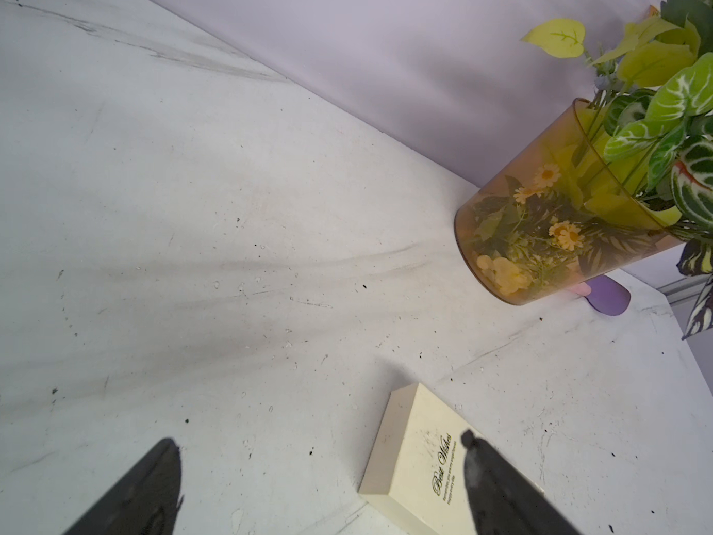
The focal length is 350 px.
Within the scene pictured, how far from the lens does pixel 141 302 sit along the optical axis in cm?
22.4

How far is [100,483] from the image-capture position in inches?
6.90

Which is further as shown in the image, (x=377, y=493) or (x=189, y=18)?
(x=189, y=18)

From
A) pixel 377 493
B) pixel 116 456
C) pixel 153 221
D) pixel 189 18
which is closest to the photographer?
pixel 116 456

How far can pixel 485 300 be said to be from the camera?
0.427m

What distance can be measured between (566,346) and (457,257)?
0.614 ft

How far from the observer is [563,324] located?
495mm

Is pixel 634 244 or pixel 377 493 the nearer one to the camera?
pixel 377 493

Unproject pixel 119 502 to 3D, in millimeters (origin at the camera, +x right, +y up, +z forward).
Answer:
(-49, -46, 68)

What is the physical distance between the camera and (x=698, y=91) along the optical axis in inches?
8.16

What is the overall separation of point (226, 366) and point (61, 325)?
0.332 feet

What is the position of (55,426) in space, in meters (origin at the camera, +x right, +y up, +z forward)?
(-0.163, -0.081, 0.175)

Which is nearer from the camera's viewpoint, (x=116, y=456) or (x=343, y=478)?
(x=116, y=456)

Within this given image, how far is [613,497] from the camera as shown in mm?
390

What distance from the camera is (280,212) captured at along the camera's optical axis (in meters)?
0.322

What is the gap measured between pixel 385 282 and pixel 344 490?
0.577 ft

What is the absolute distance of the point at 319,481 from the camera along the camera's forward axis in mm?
237

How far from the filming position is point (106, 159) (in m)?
0.253

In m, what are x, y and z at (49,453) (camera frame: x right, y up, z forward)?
(-0.161, -0.091, 0.169)

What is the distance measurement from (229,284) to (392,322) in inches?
6.08

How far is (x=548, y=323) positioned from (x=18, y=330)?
1.738 feet

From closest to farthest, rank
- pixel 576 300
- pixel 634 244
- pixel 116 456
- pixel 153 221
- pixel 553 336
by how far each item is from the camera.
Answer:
pixel 116 456
pixel 153 221
pixel 634 244
pixel 553 336
pixel 576 300

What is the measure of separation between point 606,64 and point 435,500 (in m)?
0.350
